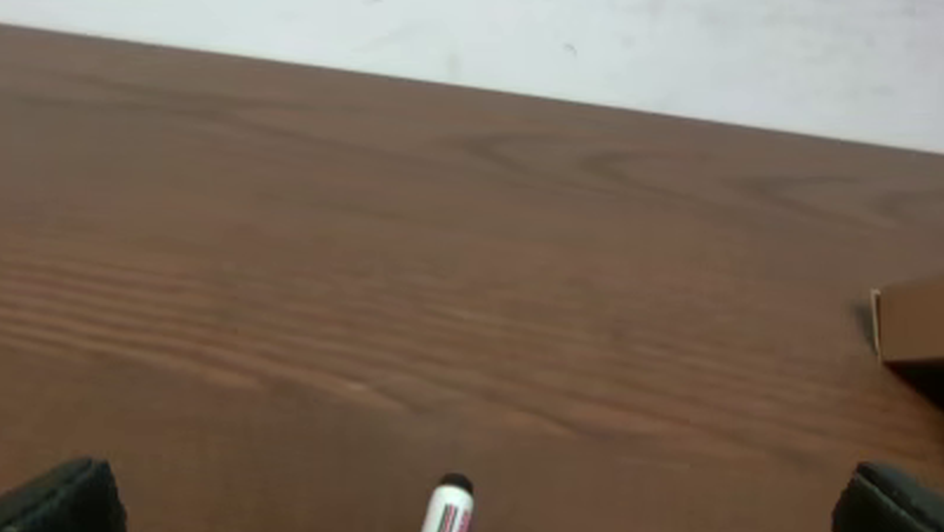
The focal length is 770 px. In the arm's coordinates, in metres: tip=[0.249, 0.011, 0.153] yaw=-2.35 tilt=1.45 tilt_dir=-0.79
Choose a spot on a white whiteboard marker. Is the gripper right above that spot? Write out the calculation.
White whiteboard marker: pixel (450, 507)
Spot straight below the gripper: below the image
Gap right in the image ≈ 0.011 m
Gap up in the image ≈ 0.112 m
Image right, in the arm's axes = (cos(yaw), sin(yaw)) = (cos(-2.35), sin(-2.35)) = (-0.703, -0.711)
Image up, in the arm's axes = (-sin(yaw), cos(yaw)) = (0.711, -0.703)
Move = gap right × image right + gap up × image up = 0.011 × (-0.703, -0.711) + 0.112 × (0.711, -0.703) = (0.072, -0.087) m
Target = tip + move = (0.249, 0.011) + (0.072, -0.087) = (0.321, -0.076) m
Length of the move = √(0.072² + (-0.087)²) = 0.113 m
Lined up (within 0.02 m)? 0.113 ≥ 0.02, so no
